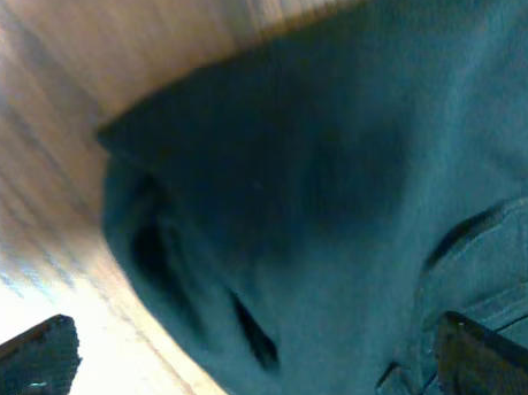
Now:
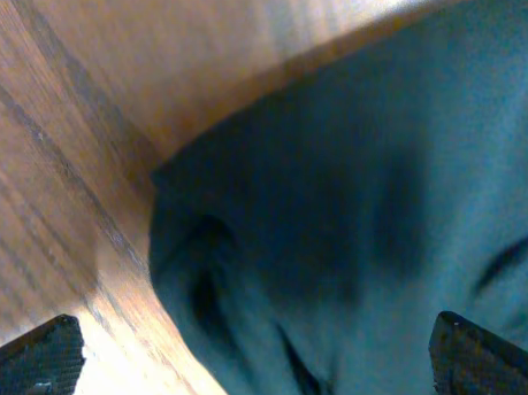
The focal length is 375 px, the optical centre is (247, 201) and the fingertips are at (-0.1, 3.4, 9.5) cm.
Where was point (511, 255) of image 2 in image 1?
[468, 229]
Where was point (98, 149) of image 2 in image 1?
[53, 113]
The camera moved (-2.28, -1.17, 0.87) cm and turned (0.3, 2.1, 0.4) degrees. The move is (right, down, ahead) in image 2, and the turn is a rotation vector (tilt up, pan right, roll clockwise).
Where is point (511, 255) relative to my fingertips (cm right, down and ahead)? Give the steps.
In image 1: (468, 229)
Lens distortion: small
Without the rotation = (468, 229) rotated by (-0.3, -2.1, -0.4) degrees = (450, 229)
Disparity in x = 450 − 511 = -61 px
Pixels from centre = 450 − 247 = 203 px
Depth = (focal length × move right − pixels from centre × move ahead) / disparity = (375 × (-2.28) − 203 × 0.87) / (-61) = (-855 − 176.61) / (-61) = -1031.61 / (-61) = 16.9 cm
Right of the camera = (x − centre x) × depth / focal length = (511 − 247) × 16.9 / 375 = 11.9 cm
Down from the camera = (y − centre y) × depth / focal length = (255 − 201) × 16.9 / 375 = 2.4 cm
From the fingertips = (right, down, depth) − fingertips = (11.9, 2.4, 16.9) − (-0.1, 3.4, 9.5) = (12.0, -1.0, 7.4) cm
Would closing now pinch that exact spot? no
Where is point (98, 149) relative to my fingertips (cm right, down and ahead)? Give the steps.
In image 1: (53, 113)
Lens distortion: small
Without the rotation = (53, 113) rotated by (-0.3, -2.1, -0.4) degrees = (35, 115)
Disparity in x = 35 − 98 = -63 px
Pixels from centre = 35 − 247 = -212 px
Depth = (focal length × move right − pixels from centre × move ahead) / disparity = (375 × (-2.28) − (-212) × 0.87) / (-63) = (-855 − (-184.44)) / (-63) = -670.56 / (-63) = 10.6 cm
Right of the camera = (x − centre x) × depth / focal length = (98 − 247) × 10.6 / 375 = -4.2 cm
Down from the camera = (y − centre y) × depth / focal length = (149 − 201) × 10.6 / 375 = -1.5 cm
From the fingertips = (right, down, depth) − fingertips = (-4.2, -1.5, 10.6) − (-0.1, 3.4, 9.5) = (-4.1, -4.9, 1.1) cm
Would closing now pinch that exact spot? no
